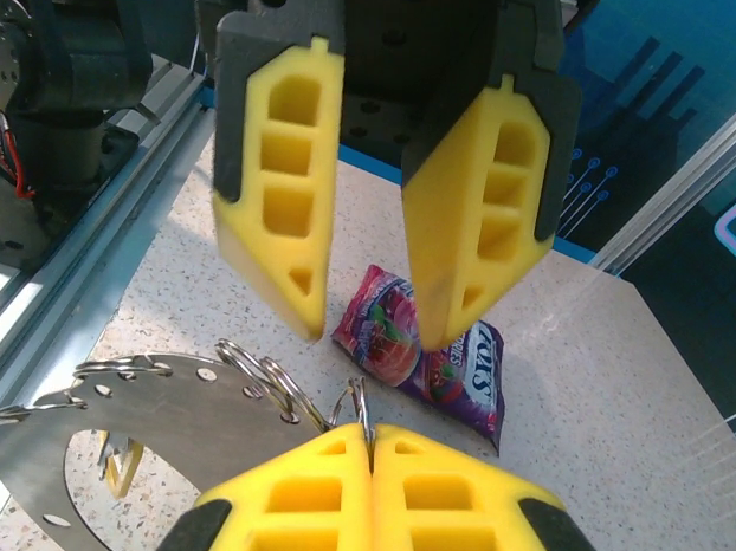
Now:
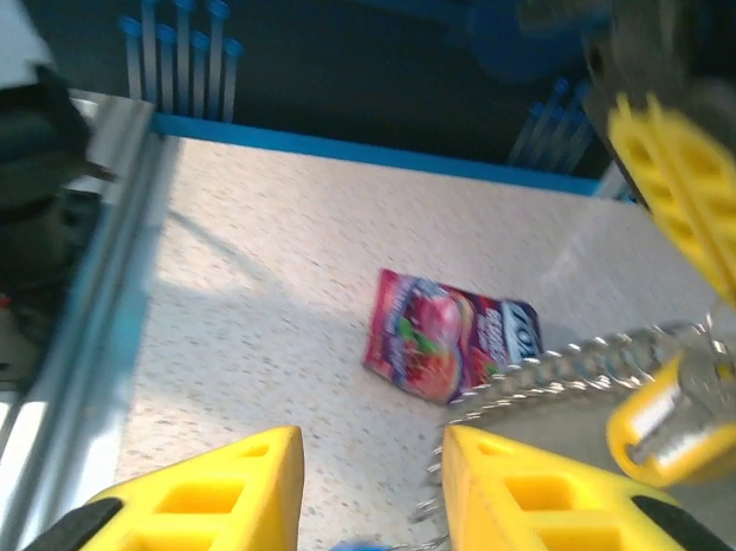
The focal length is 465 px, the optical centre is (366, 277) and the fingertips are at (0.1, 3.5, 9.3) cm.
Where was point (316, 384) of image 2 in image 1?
[286, 342]
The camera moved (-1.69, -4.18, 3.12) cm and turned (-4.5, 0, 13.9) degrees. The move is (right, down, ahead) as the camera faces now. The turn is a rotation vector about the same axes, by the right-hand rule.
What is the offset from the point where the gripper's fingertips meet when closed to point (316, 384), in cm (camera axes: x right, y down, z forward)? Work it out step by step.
Same point in image 1: (286, 342)
Lens distortion: small
With the camera's turn undone = (286, 342) rotated by (4.5, 0, -13.9) degrees = (300, 323)
Shift in y = 323 − 384 = -61 px
Pixels from centre = 323 − 277 = 46 px
Depth = (focal length × move down − pixels from centre × move ahead) ÷ shift = (465 × (-4.18) − 46 × 3.12) ÷ (-61) = (-1943.7 − 143.52) ÷ (-61) = -2087.22 ÷ (-61) = 34.2 cm
Right of the camera = (x − centre x) × depth ÷ focal length = (316 − 366) × 34.2 ÷ 465 = -3.7 cm
Down from the camera = (y − centre y) × depth ÷ focal length = (384 − 277) × 34.2 ÷ 465 = 7.9 cm
From the fingertips = (right, down, depth) − fingertips = (-3.7, 7.9, 34.2) − (0.1, 3.5, 9.3) = (-3.8, 4.4, 24.9) cm
Between the fingers? no
